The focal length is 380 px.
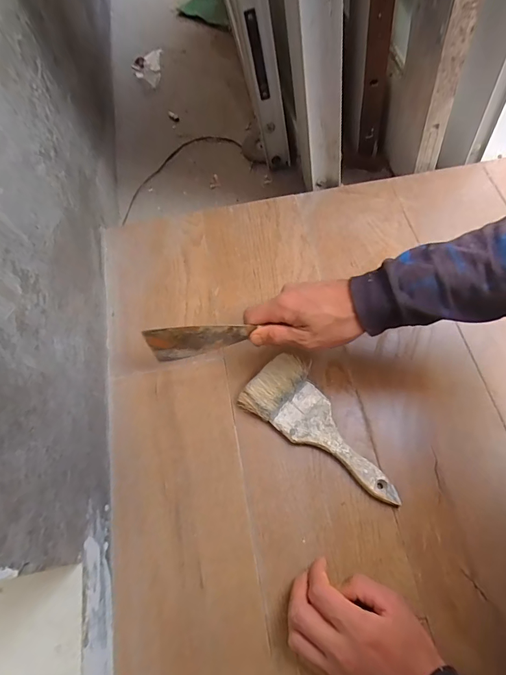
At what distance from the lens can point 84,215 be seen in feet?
1.71

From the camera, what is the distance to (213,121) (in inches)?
31.67

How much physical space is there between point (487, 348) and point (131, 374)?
448 millimetres

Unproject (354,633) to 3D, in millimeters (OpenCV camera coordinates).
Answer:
(83, 242, 309)

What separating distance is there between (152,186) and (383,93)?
1.463 feet

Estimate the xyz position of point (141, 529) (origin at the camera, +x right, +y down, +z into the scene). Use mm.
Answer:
(-120, 207, 406)

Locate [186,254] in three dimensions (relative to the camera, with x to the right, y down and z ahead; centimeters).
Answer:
(-9.9, -12.3, 56.0)

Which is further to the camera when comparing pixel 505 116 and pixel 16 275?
pixel 505 116

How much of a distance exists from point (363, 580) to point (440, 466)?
0.15 meters

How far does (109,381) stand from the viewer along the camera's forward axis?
478mm

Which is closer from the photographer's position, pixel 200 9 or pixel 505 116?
pixel 505 116

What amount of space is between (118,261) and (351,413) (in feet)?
1.29

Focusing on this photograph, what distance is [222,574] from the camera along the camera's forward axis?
0.38 m

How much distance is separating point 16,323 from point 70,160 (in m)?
0.30

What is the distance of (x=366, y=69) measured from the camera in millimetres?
579

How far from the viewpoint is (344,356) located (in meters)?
0.47

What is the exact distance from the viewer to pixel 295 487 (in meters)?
0.41

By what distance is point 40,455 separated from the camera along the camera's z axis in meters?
0.30

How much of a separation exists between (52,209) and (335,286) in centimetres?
32.1

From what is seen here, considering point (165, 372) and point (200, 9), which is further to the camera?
point (200, 9)

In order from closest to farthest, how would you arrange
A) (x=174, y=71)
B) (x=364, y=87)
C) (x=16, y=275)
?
1. (x=16, y=275)
2. (x=364, y=87)
3. (x=174, y=71)

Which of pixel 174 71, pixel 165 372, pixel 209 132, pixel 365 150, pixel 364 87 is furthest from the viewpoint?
pixel 174 71

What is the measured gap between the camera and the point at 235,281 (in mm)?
534
